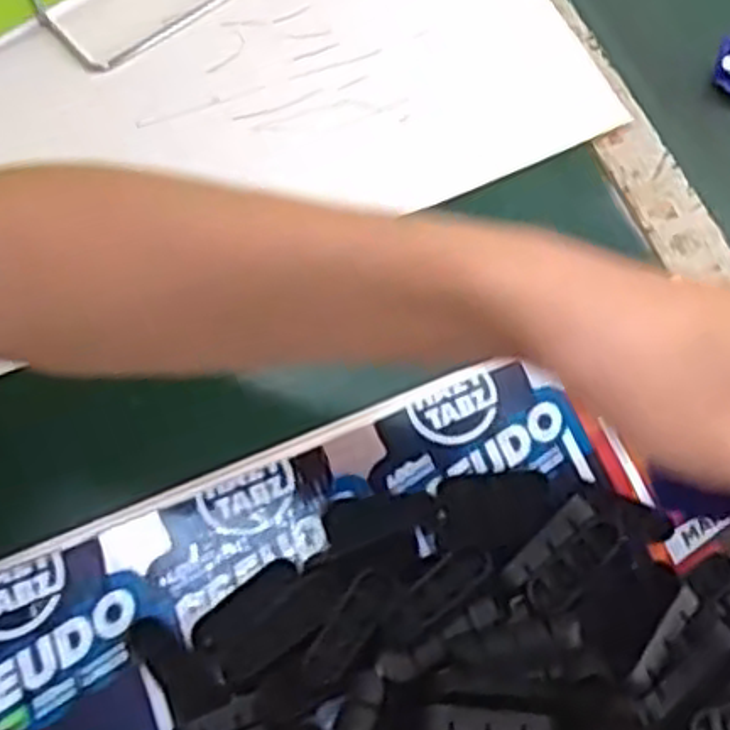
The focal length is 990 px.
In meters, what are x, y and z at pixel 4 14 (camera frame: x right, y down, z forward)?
(-0.189, -0.186, 0.527)

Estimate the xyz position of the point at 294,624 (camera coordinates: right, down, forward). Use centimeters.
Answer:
(-2.6, 9.9, 40.0)

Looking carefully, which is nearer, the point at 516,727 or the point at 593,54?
the point at 516,727

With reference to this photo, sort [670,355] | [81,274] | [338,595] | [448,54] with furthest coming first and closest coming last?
[448,54] → [338,595] → [81,274] → [670,355]

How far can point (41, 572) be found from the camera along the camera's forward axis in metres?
0.419

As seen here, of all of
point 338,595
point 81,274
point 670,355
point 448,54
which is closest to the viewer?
point 670,355

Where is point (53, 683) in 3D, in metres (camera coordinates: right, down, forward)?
(-0.116, 0.119, 0.406)

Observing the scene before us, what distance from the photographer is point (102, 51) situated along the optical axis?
52.8 cm

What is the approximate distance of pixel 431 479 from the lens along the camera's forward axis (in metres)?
0.430

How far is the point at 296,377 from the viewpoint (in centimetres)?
54.1

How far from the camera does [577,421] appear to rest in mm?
436

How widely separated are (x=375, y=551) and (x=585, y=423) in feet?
0.354

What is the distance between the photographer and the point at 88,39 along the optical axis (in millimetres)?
536

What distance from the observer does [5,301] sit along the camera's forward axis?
1.139 ft

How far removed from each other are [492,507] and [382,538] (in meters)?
0.047

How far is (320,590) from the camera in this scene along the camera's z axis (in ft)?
1.318

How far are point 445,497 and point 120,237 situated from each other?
0.577 ft

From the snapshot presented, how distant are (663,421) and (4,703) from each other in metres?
0.278

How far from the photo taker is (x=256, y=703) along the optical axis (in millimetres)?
388

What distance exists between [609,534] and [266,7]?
0.335 m

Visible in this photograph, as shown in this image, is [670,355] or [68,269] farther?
[68,269]

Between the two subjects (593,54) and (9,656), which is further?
(593,54)

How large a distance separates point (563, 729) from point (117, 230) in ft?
0.753
